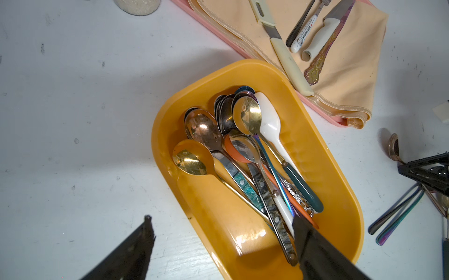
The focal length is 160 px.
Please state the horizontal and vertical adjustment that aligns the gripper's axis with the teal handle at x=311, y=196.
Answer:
You'd move 12.2 centimeters to the right and 8.0 centimeters down.
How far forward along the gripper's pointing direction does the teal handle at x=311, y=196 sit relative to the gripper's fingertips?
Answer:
Approx. 9.7 centimeters.
